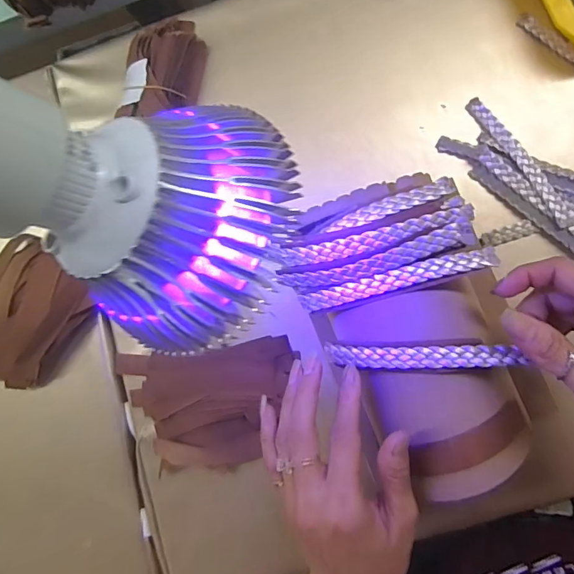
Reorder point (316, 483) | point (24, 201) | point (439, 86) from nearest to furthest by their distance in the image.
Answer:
point (24, 201), point (316, 483), point (439, 86)

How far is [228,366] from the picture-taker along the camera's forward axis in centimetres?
41.5

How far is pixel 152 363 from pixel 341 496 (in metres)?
0.237

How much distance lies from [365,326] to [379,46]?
0.269 m

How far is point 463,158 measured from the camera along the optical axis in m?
0.381

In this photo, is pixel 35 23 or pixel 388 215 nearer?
pixel 388 215

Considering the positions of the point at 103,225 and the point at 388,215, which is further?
the point at 388,215

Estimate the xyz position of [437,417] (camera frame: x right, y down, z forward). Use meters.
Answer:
(0.092, 0.078, 0.281)

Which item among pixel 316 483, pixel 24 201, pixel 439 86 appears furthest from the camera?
pixel 439 86

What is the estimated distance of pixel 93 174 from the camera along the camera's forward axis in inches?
4.74

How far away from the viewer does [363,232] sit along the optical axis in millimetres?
279

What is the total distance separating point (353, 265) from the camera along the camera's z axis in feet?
0.934

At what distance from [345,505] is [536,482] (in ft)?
0.679

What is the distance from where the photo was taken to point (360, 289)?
0.959 feet

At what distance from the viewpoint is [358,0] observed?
0.407m

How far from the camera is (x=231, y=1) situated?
1.417 feet

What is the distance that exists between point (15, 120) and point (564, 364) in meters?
0.260

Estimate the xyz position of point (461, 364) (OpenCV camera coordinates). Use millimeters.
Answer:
(106, 46, 275)

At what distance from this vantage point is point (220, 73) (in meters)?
0.423

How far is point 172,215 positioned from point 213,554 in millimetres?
396

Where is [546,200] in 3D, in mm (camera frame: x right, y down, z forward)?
(219, -73, 359)

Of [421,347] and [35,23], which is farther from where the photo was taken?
[35,23]

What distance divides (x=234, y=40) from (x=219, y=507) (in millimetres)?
438
